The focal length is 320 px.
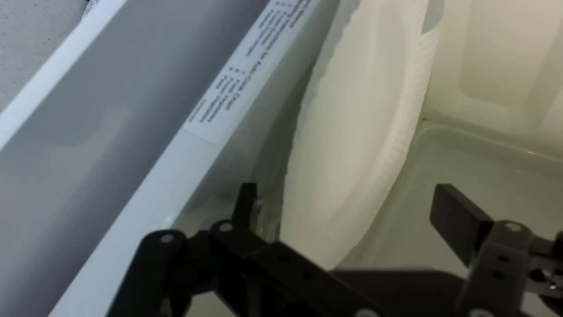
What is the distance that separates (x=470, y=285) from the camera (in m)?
0.079

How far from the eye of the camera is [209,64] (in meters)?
0.169

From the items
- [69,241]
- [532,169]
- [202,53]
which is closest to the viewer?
[69,241]

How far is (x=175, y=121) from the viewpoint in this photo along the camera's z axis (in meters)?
0.165

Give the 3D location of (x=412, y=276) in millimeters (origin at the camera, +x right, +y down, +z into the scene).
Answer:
(37, 34, 94)

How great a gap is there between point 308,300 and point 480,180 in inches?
15.18

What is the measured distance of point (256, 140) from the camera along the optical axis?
0.155 metres

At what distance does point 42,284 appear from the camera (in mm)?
141

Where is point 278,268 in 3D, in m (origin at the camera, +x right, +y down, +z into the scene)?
(-0.001, 0.029, 0.087)

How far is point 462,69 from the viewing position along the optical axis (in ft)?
1.061

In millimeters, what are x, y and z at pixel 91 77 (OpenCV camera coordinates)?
(-77, -33, 130)

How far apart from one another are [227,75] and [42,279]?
122 mm

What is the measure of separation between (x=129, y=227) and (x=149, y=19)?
90mm

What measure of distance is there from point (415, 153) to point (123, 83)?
0.365m

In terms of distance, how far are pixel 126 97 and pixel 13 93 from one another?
53.9 centimetres

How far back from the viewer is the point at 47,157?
127mm

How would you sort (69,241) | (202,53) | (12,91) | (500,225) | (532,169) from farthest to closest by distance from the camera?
(12,91) → (532,169) → (202,53) → (69,241) → (500,225)

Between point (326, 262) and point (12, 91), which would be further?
point (12, 91)

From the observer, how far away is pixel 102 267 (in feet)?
0.441

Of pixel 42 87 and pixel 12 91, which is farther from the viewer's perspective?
pixel 12 91

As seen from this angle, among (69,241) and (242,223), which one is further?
(69,241)

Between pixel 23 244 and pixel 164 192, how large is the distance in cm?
5.7

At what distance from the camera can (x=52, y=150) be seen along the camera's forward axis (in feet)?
0.418
